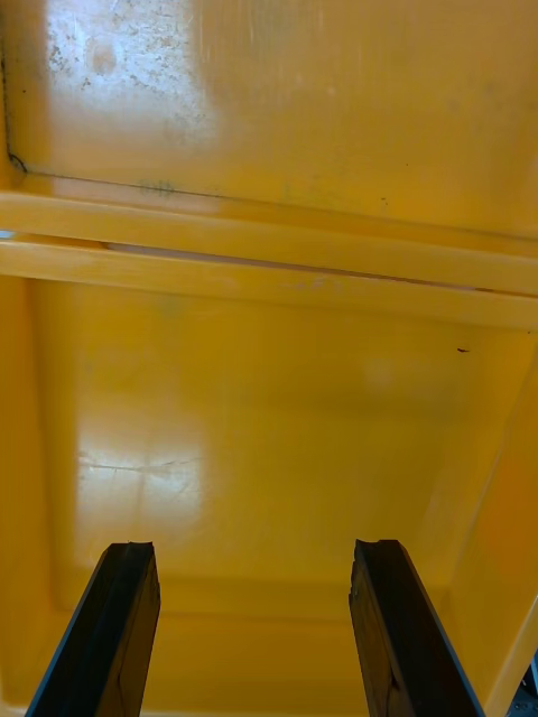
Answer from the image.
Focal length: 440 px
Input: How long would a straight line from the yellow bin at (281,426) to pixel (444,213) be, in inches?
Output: Around 6.1 inches.
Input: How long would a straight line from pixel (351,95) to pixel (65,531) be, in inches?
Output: Around 12.8 inches.
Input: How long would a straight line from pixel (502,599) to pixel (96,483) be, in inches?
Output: Around 10.8 inches.
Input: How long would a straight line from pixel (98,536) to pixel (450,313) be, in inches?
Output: Around 10.7 inches.
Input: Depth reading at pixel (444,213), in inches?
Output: Somewhere near 9.3 inches.
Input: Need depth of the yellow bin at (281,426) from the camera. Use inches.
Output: Estimated at 11.0 inches.
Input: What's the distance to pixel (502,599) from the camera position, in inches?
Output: 11.0 inches.
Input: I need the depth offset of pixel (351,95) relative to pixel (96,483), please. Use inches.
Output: -3.1 inches.
